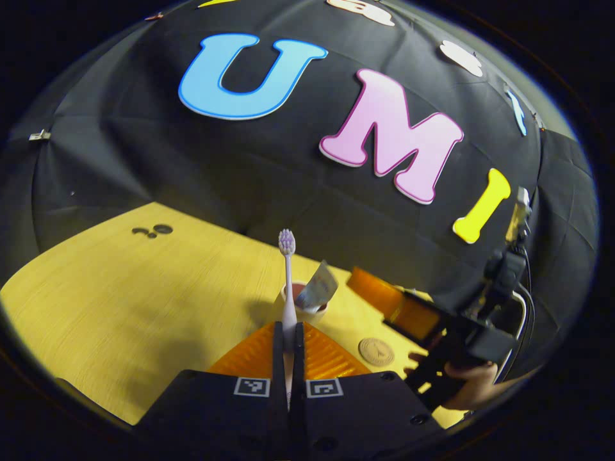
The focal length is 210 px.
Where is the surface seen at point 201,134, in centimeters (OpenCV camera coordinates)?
(-25.2, -26.9, 40.2)

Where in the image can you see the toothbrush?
[287,282]

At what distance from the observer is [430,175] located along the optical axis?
1.577ft

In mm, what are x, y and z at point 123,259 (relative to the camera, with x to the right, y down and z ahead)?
(-341, 60, 266)

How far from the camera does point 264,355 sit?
0.278 ft

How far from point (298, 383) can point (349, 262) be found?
23.14 inches

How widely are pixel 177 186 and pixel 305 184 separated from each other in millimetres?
354

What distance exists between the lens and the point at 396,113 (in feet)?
1.307

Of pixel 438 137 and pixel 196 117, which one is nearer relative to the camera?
pixel 196 117

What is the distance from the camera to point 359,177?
48.4 cm

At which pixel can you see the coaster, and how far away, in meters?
[375, 352], 0.323 meters

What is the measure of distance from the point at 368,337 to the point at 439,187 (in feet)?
1.603

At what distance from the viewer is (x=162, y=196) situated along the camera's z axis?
0.489 m

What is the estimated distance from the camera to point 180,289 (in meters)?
0.289

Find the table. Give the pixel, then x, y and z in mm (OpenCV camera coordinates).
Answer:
[138, 308], at (-247, 130, 204)

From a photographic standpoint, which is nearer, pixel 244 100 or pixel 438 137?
pixel 244 100

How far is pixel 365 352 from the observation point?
12.41 inches

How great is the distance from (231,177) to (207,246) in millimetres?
204

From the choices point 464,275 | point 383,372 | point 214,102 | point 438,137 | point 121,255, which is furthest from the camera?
point 464,275

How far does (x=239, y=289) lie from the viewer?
36.3 cm
